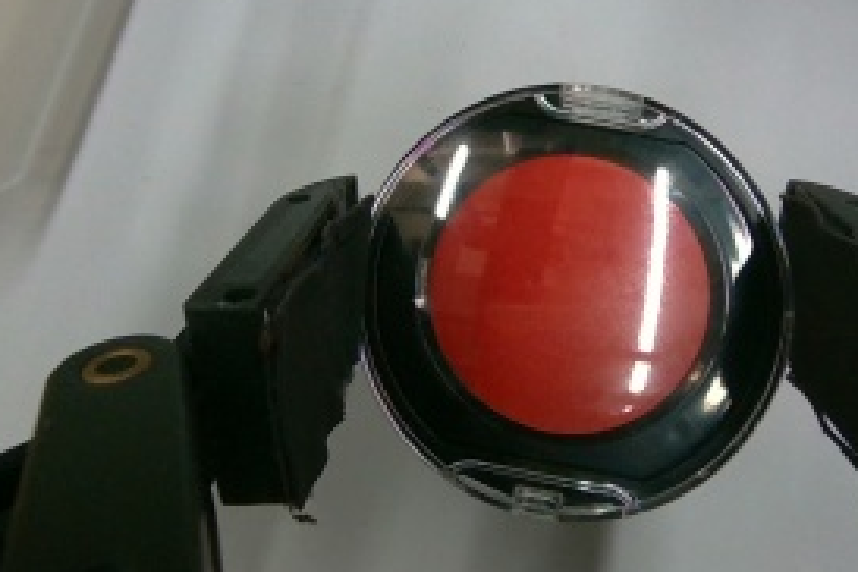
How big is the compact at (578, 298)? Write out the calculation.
Real span ≈ 5.5 cm
Endpoints: (578, 86), (578, 517)
Apparent span = 517 - 86 = 431 px
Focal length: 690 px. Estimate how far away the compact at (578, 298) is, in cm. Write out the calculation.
Depth = focal length × real span / apparent span = 690 × 5.5 / 431 = 8.8 cm
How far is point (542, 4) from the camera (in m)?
0.184
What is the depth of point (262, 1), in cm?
18.6
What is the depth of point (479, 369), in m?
0.083
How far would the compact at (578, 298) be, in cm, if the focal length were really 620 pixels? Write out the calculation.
Depth = focal length × real span / apparent span = 620 × 5.5 / 431 = 7.9 cm
